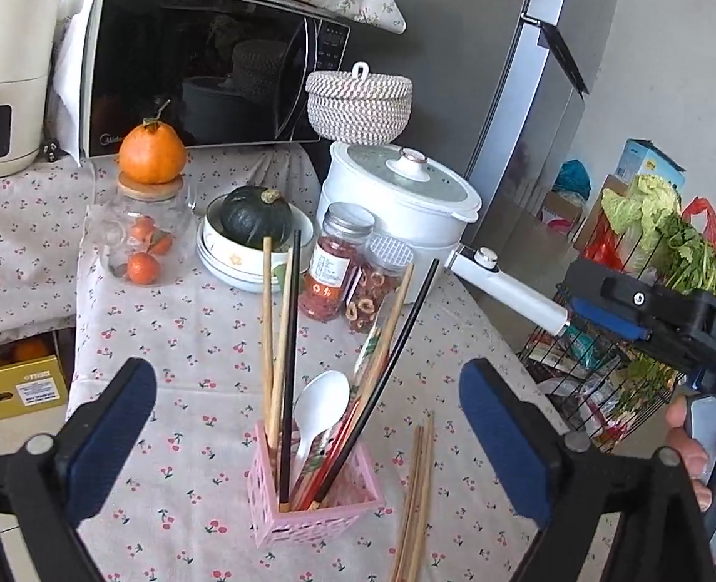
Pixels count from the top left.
1. I need the actual distance from the point at (260, 17) to the point at (343, 96), not the on-screen one. Report lengths in centimeters.
18.2 cm.
2. Depth reading at the point at (167, 304) in centimeters?
42.3 cm.
3. Guess how far the point at (417, 539) is from the lens. Report lengths in centimeters.
30.0 cm.
